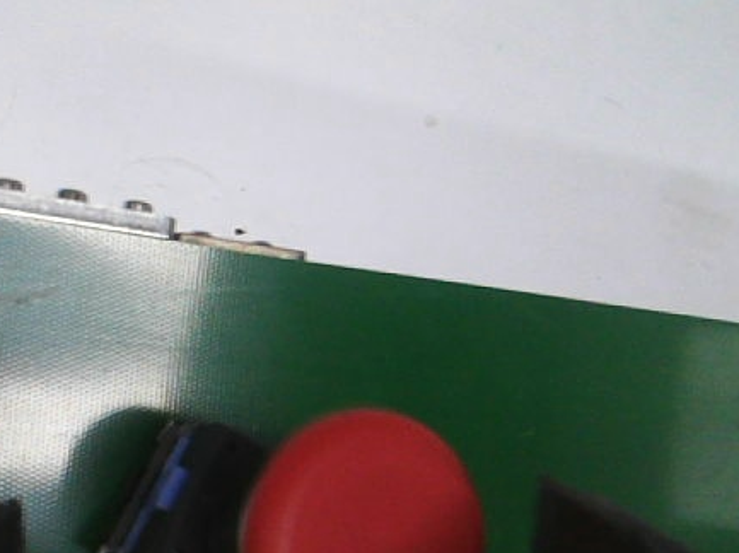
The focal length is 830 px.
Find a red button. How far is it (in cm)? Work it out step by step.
Location: (362, 523)
Edges: (241, 547), (483, 547)
Size in the image = 483 - 241 = 242 px
Real size ≈ 3.6 cm
Distance from the camera = focal length · real size / size in the image = 830 · 3.6 / 242 = 12.3 cm
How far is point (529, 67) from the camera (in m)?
0.314
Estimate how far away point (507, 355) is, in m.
0.217
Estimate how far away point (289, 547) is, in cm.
11.3
